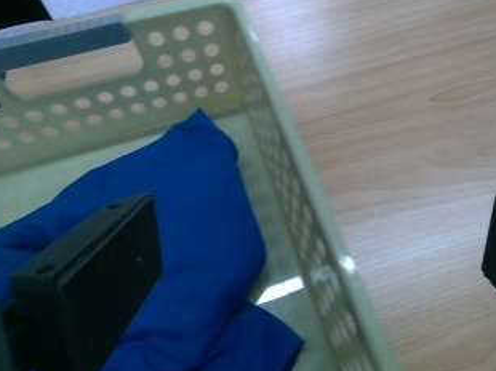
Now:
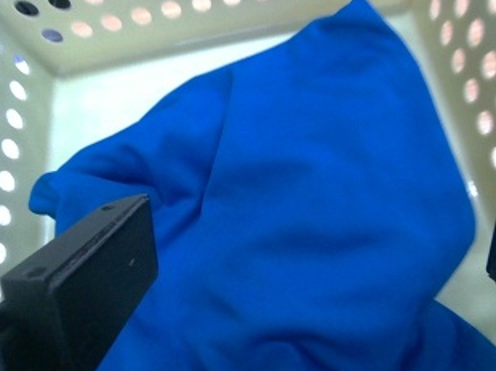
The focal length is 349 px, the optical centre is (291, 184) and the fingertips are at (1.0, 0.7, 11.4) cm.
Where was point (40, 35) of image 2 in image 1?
out of view
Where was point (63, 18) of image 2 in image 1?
out of view
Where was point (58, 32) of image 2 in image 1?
out of view
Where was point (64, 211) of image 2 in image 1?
out of view
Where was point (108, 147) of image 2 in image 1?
[19, 227]
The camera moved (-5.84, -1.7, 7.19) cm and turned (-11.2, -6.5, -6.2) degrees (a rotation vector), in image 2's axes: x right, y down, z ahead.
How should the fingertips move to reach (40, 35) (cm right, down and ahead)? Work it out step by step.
Match in image 1: out of view, so can't triangulate
Estimated depth ≈ 16.7 cm
Right of the camera = (x - centre x) · depth / focal length = (40 - 291) · 16.7 / 349 = -12.0 cm
Down from the camera = (y - centre y) · depth / focal length = (35 - 184) · 16.7 / 349 = -7.1 cm
From the fingertips = (right, down, depth) - fingertips = (-12.0, -7.1, 16.7) - (1.0, 0.7, 11.4) = (-13.0, -7.8, 5.3) cm
Is that point where the fingertips would close? no
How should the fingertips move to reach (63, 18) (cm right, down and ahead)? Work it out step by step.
Match in image 1: out of view, so can't triangulate
Estimated depth ≈ 16.1 cm
Right of the camera ≈ -10.7 cm
Down from the camera ≈ -7.8 cm
From the fingertips = (right, down, depth) - fingertips = (-10.7, -7.8, 16.1) - (1.0, 0.7, 11.4) = (-11.7, -8.5, 4.7) cm
Is that point where the fingertips would close? no
